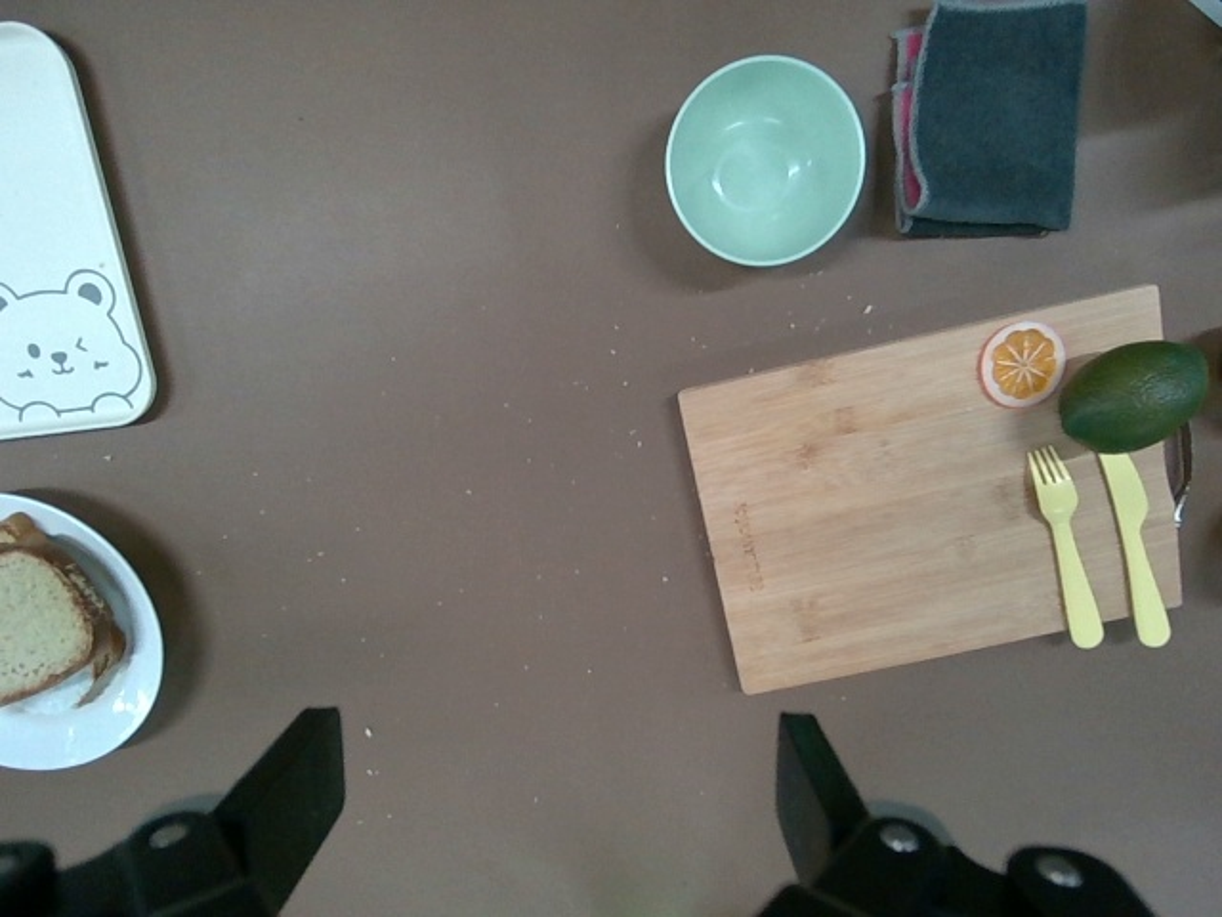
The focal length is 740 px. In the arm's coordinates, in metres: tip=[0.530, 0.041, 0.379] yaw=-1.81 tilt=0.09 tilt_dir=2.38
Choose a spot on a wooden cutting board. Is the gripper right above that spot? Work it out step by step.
Wooden cutting board: pixel (881, 539)
Where the gripper would land: (617, 444)
Gap right in the picture ≈ 0.190 m
Gap up in the picture ≈ -0.068 m
Picture right, in the arm's axes = (cos(yaw), sin(yaw)) = (cos(-1.81), sin(-1.81)) = (-0.237, -0.972)
Picture up, in the arm's axes = (-sin(yaw), cos(yaw)) = (0.972, -0.237)
Move = gap right × picture right + gap up × picture up = 0.190 × (-0.237, -0.972) + (-0.068) × (0.972, -0.237) = (-0.111, -0.169) m
New position = tip + move = (0.530, 0.041) + (-0.111, -0.169) = (0.419, -0.128) m
Distance to move = √((-0.111)² + (-0.169)²) = 0.202 m
Lined up (within 0.02 m)? 0.202 ≥ 0.02, so no
